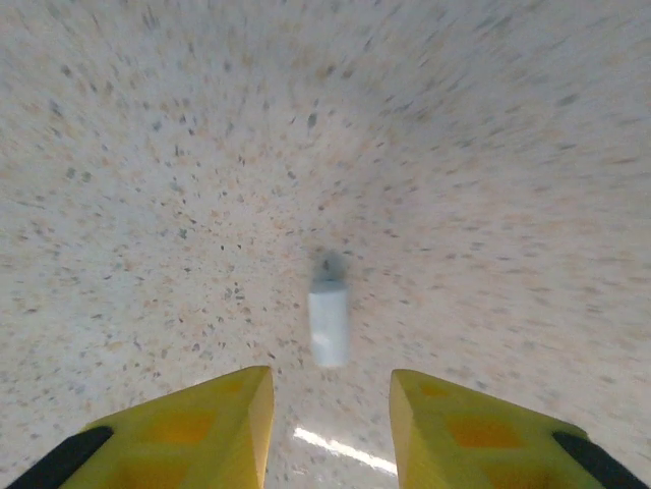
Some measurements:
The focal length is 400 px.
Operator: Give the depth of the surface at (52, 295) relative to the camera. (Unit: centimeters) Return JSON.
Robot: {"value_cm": 17.2}
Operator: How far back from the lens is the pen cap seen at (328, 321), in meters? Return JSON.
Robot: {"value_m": 0.162}
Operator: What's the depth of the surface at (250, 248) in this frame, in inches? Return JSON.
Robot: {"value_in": 6.4}
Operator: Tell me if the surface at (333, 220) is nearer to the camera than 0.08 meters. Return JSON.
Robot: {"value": false}
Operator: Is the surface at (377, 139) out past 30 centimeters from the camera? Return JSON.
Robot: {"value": false}
